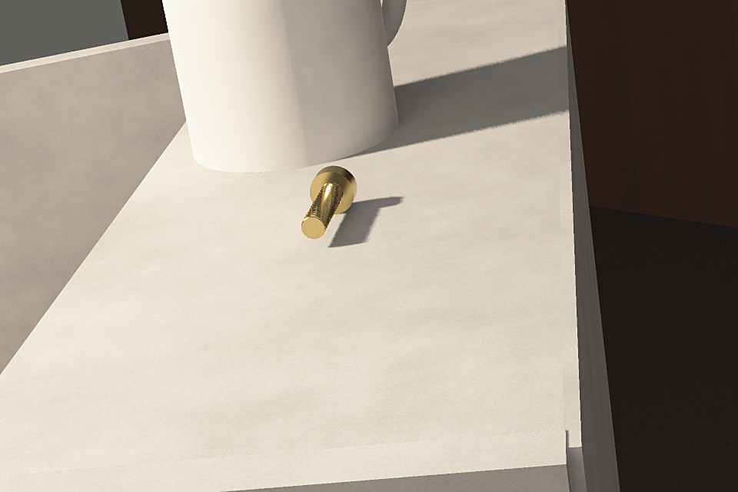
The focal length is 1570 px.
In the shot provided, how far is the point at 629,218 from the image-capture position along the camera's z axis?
180.11 inches

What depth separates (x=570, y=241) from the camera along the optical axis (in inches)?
18.64

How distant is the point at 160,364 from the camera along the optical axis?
43.4 centimetres

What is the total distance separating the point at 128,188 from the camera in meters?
0.86

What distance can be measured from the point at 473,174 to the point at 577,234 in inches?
1.69

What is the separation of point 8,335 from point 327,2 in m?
0.38

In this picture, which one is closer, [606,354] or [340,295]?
[340,295]

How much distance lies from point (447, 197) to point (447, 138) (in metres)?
0.07

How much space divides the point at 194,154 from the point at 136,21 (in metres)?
5.44

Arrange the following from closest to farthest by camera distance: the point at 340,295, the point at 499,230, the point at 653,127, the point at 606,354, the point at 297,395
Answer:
1. the point at 297,395
2. the point at 340,295
3. the point at 499,230
4. the point at 606,354
5. the point at 653,127

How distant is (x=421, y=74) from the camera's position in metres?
0.68

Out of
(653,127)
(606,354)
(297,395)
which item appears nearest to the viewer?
(297,395)

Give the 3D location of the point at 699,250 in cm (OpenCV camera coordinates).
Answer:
(90.3, 1.2, 427.3)

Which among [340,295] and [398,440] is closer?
[398,440]

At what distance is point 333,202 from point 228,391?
0.12 meters

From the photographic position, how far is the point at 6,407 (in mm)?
423

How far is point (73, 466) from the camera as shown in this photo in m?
0.38

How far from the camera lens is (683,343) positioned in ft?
12.31

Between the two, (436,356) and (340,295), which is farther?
(340,295)

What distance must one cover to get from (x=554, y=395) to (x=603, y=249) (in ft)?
13.29

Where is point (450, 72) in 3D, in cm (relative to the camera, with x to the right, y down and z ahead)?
(3.6, -7.5, 67.9)

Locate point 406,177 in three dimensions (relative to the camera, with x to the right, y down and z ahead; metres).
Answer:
(0.013, -0.024, 0.554)

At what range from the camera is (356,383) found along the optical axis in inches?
15.89
